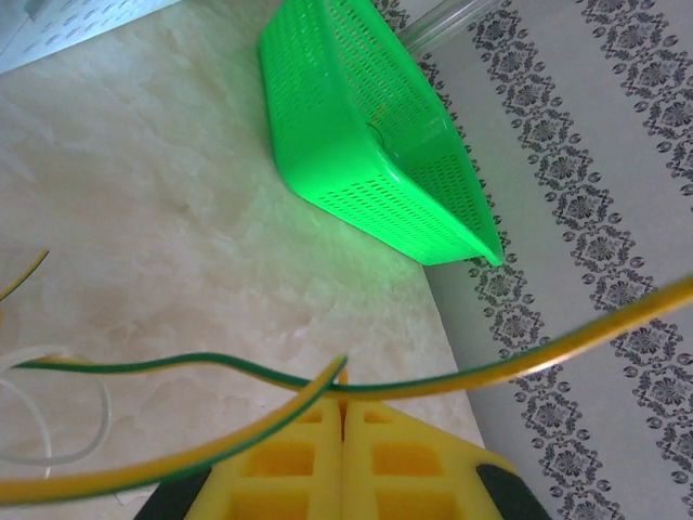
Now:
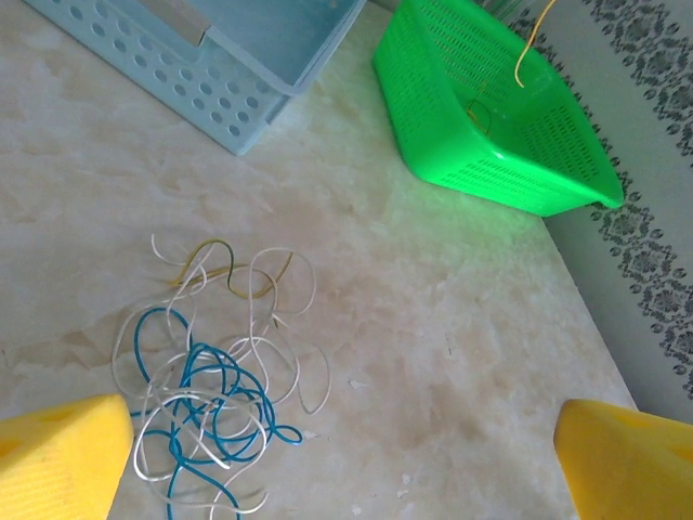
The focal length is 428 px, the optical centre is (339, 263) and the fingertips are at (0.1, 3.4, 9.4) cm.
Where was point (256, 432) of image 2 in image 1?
out of view
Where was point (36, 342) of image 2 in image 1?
out of view
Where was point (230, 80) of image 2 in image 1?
out of view
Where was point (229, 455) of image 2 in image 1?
out of view
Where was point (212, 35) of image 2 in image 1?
out of view
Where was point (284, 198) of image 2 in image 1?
[64, 166]
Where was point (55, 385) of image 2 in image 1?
out of view
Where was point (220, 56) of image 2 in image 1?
out of view
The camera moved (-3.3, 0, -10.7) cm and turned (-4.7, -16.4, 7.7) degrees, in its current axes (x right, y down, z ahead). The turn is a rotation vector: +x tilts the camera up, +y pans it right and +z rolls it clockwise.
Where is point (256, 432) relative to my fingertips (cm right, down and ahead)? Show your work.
Same point in image 1: out of view, so can't triangulate
Depth by eye ≈ 23.8 cm
Right of the camera = (x - centre x) * depth / focal length = (256 - 339) * 23.8 / 428 = -4.6 cm
Down from the camera = (y - centre y) * depth / focal length = (432 - 263) * 23.8 / 428 = 9.4 cm
From the fingertips = (right, down, depth) - fingertips = (-4.6, 9.4, 23.8) - (0.1, 3.4, 9.4) = (-4.7, 6.0, 14.4) cm
Would the fingertips close on that exact spot? no
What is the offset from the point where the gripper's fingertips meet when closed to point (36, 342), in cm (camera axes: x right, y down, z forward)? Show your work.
Same point in image 1: out of view, so can't triangulate
Depth by eye ≈ 20.2 cm
Right of the camera ≈ -14.5 cm
Down from the camera ≈ 3.8 cm
From the fingertips = (right, down, depth) - fingertips = (-14.5, 3.8, 20.2) - (0.1, 3.4, 9.4) = (-14.6, 0.4, 10.8) cm
Would the fingertips close on that exact spot? no
